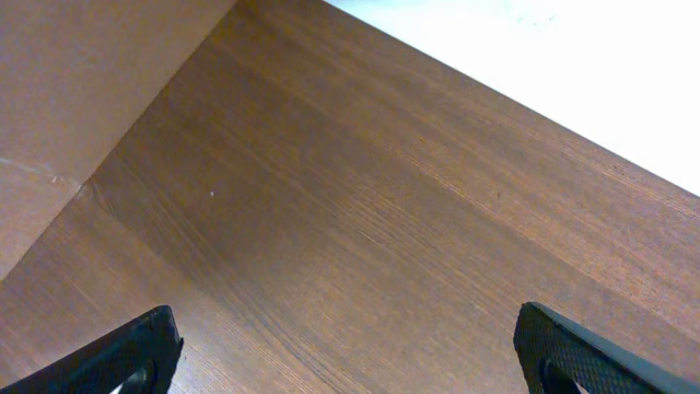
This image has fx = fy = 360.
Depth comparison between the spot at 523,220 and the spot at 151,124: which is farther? The spot at 151,124.
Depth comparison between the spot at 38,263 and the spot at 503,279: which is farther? The spot at 38,263.
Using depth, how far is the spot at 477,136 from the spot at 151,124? Approx. 45.4 cm.
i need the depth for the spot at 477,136 Approx. 45.3 cm.
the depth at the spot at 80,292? Approx. 45.8 cm.
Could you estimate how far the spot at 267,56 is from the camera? Approx. 51.7 cm.
